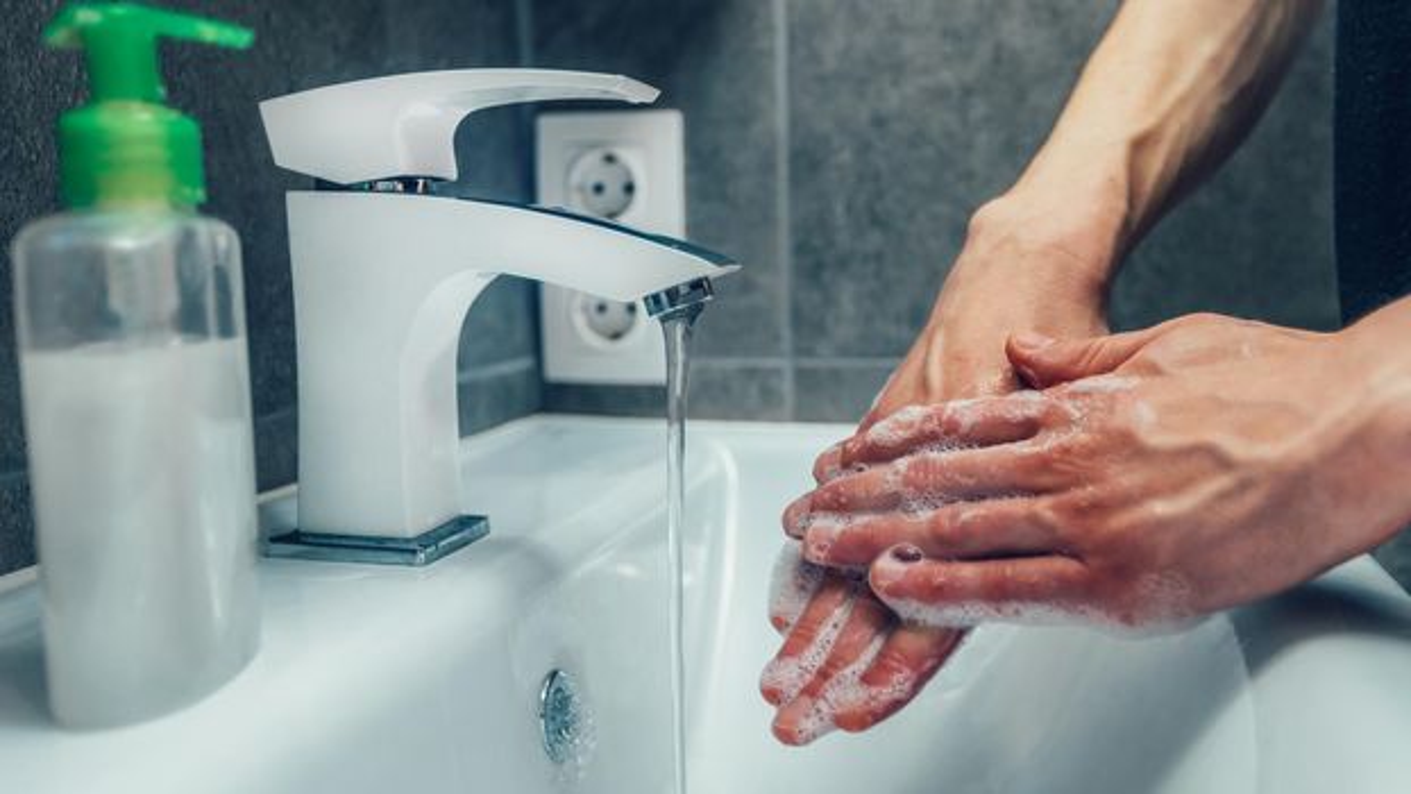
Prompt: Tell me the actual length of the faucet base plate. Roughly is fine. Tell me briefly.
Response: Probably 65 millimetres.

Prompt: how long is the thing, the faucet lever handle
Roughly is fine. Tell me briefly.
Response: About 106 millimetres, I think.

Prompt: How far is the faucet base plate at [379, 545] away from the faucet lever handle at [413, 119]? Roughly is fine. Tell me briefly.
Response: About 124 millimetres apart.

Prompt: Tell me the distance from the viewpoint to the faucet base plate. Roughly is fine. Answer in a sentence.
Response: That's 568 millimetres.

